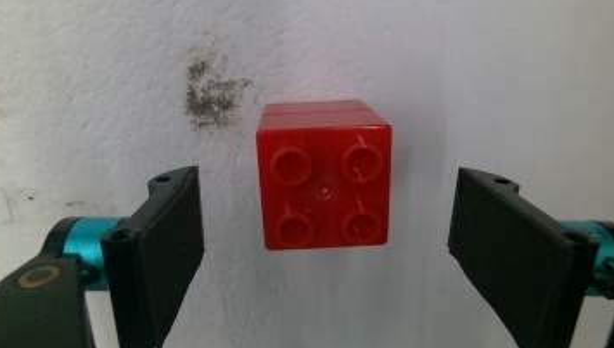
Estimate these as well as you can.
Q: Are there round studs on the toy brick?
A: Yes, there are.
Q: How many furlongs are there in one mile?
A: Eight furlongs.
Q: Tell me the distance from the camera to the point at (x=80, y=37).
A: Around 114 millimeters.
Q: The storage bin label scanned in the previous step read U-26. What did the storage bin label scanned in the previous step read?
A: The storage bin label read U-26.
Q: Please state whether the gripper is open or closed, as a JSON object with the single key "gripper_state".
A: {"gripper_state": "open"}
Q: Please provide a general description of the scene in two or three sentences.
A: A glossy red toy brick lies on a white, slightly textured surface, between two black gripper fingers with teal parts behind them. A dark speckled stain marks the surface to the upper left of the brick.
